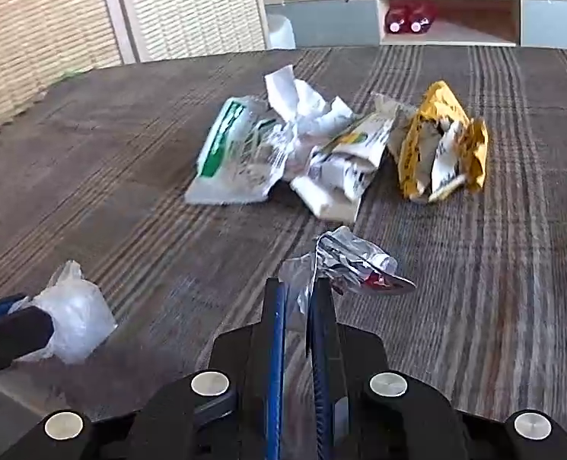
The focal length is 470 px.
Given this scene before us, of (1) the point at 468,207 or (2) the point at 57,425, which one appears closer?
(2) the point at 57,425

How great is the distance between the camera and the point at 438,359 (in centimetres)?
22.3

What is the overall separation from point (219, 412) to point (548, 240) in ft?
0.860

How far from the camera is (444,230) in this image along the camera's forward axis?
0.296 meters

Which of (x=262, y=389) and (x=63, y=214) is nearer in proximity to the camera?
(x=262, y=389)

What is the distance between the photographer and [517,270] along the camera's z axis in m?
0.255

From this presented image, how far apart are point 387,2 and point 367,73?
1219 mm

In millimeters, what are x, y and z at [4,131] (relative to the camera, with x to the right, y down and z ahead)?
(-437, -143, 627)

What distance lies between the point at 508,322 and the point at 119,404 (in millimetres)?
214

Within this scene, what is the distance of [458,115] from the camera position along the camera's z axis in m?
0.326

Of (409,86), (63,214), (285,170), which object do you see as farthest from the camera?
(409,86)

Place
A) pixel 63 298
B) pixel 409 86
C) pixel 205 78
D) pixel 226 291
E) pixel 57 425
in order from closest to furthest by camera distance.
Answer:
1. pixel 57 425
2. pixel 63 298
3. pixel 226 291
4. pixel 409 86
5. pixel 205 78

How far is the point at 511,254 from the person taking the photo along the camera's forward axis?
266 millimetres

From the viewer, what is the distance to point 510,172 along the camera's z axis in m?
0.330

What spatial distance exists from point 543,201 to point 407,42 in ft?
4.654

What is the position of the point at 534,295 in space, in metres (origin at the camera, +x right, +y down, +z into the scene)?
(0.141, 0.040, 0.237)

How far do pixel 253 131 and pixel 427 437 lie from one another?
1.105ft

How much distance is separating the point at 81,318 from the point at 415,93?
41.7cm

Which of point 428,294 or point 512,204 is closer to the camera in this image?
point 428,294

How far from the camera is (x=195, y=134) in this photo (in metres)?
0.480

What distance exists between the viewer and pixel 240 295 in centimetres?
28.4

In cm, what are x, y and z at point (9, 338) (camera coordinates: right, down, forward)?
(-10.0, 4.2, 14.7)

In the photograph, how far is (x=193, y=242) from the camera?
0.334 meters
